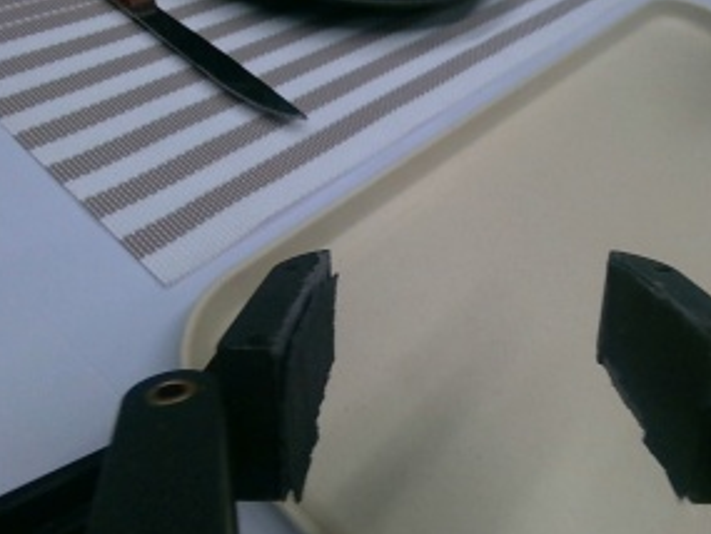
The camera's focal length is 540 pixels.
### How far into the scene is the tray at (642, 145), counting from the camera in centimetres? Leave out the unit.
24.5

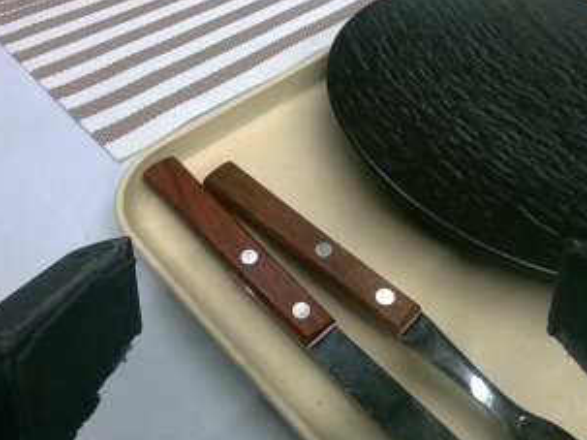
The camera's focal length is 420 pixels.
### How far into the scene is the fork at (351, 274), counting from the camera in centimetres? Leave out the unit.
14.4

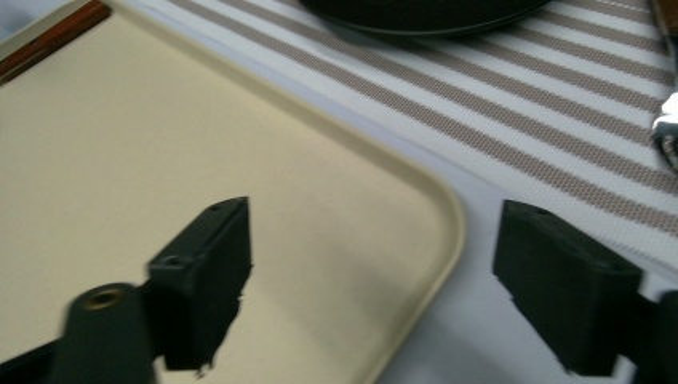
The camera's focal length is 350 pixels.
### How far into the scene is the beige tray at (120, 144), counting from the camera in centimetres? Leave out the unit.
22.0

